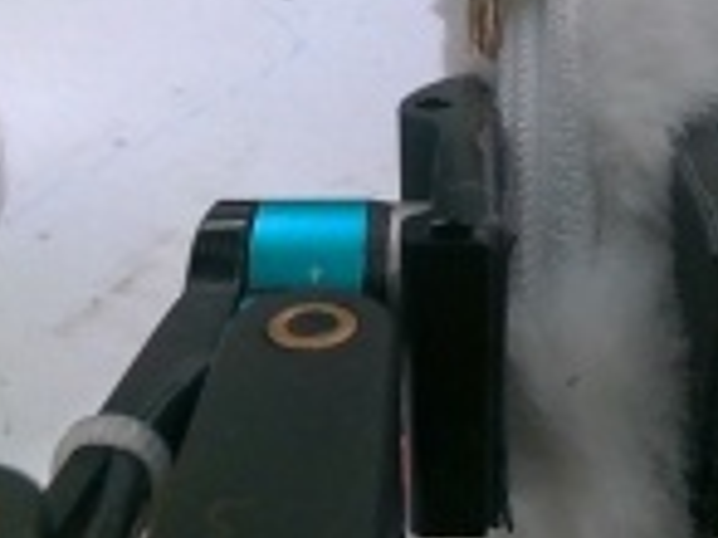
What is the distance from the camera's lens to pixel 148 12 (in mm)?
390

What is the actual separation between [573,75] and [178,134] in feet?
0.76

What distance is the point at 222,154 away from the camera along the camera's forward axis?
31.9 centimetres

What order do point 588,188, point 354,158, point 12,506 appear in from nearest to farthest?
point 12,506
point 588,188
point 354,158

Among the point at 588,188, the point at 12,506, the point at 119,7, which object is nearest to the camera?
the point at 12,506

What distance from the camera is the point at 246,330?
76 mm

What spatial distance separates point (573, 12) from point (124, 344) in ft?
0.54

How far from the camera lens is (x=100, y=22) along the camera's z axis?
379 millimetres

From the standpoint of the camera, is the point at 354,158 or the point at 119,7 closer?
the point at 354,158

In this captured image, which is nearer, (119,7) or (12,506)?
(12,506)

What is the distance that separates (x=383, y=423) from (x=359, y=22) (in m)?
0.36

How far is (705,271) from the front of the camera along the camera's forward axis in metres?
0.09

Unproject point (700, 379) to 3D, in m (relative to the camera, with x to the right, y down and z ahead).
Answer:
(0.030, 0.010, 0.092)

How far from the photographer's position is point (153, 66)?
0.36 metres

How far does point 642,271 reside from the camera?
98 mm

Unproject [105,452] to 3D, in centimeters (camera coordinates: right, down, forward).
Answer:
(-1.6, 1.1, 7.1)

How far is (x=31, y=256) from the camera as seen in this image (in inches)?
10.58

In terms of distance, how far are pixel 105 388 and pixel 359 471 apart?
7.19 inches

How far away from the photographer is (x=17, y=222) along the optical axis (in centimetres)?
27.9

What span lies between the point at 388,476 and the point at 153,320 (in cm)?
20.0

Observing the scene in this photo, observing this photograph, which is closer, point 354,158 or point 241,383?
point 241,383

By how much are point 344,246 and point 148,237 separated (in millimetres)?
198

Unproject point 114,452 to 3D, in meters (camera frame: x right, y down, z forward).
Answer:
(-0.015, 0.011, 0.071)
